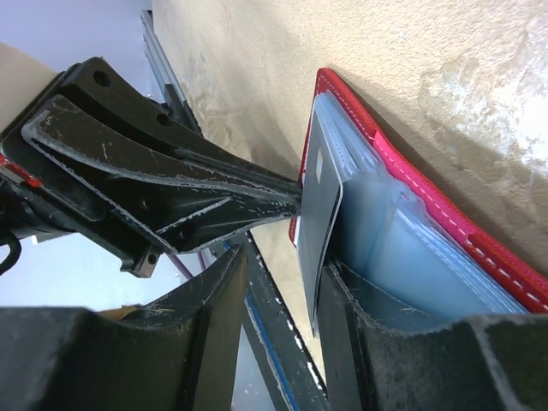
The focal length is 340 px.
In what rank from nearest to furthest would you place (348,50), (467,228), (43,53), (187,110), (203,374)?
(203,374) → (467,228) → (348,50) → (187,110) → (43,53)

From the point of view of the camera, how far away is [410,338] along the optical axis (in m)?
0.045

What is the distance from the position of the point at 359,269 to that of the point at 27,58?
6.64 inches

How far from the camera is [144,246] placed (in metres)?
0.192

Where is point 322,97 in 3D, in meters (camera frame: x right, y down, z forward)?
(0.017, -0.045, 0.135)

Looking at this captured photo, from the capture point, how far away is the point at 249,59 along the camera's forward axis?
21.4cm

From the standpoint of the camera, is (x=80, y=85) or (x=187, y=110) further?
(x=187, y=110)

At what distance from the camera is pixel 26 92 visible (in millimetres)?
145

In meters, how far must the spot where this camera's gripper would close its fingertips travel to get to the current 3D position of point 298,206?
0.030

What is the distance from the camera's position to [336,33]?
0.135 meters

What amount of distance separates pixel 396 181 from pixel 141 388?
90 millimetres

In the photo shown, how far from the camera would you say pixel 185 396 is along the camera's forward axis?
67mm

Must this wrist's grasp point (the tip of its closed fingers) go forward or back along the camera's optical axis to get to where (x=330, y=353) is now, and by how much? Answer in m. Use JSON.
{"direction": "back", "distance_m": 0.051}

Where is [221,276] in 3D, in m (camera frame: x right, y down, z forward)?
(-0.018, 0.020, 0.102)

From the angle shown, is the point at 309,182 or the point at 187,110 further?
the point at 187,110

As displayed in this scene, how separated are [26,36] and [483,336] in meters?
0.667

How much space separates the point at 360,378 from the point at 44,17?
63.8cm

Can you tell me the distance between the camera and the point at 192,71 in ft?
1.158

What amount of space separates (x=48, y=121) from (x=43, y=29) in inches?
19.96

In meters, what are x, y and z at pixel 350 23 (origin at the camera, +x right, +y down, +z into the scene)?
(0.026, -0.070, 0.126)

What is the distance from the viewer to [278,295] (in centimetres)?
25.2

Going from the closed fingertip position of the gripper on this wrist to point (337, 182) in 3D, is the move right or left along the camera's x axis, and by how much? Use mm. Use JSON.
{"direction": "right", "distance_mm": 21}

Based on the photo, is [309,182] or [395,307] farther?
[309,182]

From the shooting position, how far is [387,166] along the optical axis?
4.37 inches

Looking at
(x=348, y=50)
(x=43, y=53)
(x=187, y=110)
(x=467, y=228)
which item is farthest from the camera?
(x=43, y=53)

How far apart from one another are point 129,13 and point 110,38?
53mm

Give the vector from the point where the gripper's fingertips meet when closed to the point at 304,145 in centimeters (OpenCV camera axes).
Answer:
(1.3, -5.1, 2.2)
